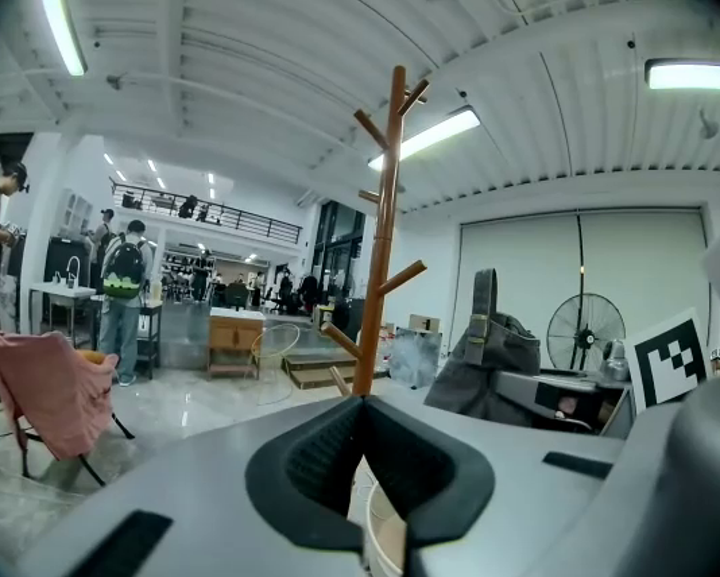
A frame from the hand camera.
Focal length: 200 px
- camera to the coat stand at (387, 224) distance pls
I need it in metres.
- 0.36 m
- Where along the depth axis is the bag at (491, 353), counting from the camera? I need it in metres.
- 0.18 m
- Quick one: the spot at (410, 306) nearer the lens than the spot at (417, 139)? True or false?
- false
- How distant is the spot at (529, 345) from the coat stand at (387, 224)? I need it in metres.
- 0.29 m
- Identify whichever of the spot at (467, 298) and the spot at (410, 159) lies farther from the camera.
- the spot at (467, 298)
